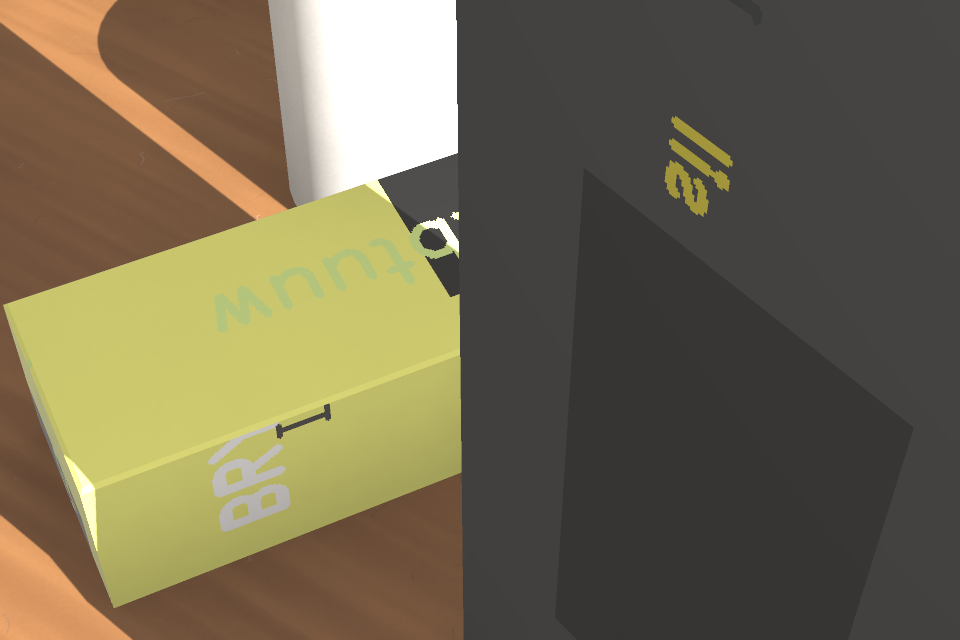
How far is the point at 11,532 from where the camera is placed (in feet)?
1.129

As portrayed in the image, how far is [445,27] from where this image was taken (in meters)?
0.348

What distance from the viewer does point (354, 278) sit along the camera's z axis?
1.100 ft

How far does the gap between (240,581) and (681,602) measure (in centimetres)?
12.9

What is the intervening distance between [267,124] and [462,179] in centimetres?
20.8

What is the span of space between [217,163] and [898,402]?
0.263 m

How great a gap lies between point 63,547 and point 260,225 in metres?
0.073

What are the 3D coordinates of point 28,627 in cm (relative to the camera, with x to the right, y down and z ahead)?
(-8.4, 5.7, 33.0)

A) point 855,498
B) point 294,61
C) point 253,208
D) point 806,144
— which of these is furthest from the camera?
point 253,208

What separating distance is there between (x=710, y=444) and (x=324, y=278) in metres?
0.144

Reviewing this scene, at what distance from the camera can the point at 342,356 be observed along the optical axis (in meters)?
0.323

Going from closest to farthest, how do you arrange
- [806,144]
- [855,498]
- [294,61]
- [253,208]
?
[806,144]
[855,498]
[294,61]
[253,208]

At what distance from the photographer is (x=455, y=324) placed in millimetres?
328

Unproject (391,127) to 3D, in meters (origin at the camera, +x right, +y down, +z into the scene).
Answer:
(-0.018, -0.039, 0.363)

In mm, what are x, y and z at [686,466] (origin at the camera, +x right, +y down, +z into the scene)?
(25, 17, 211)

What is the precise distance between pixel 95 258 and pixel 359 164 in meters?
0.065

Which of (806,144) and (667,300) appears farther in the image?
(667,300)

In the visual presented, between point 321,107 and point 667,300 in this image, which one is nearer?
point 667,300

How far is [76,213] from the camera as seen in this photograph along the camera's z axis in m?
0.400

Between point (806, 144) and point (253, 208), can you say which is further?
point (253, 208)

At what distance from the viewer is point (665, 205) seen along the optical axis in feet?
0.609

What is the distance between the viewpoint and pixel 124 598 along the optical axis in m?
0.331

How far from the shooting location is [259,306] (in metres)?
0.331
